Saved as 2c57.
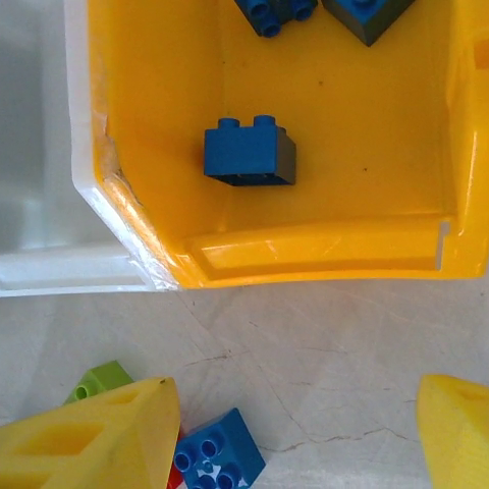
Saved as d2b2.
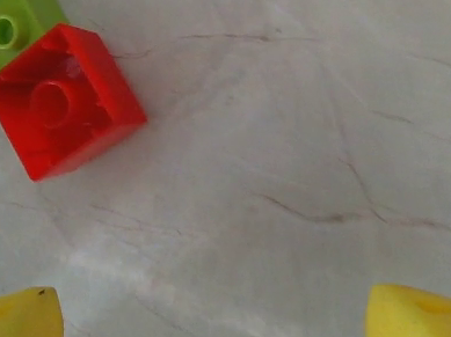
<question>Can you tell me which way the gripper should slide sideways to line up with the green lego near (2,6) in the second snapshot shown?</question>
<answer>Left</answer>
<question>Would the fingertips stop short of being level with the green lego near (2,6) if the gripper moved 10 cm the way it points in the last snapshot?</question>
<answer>No</answer>
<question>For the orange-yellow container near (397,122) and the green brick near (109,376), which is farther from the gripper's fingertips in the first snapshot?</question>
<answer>The green brick</answer>
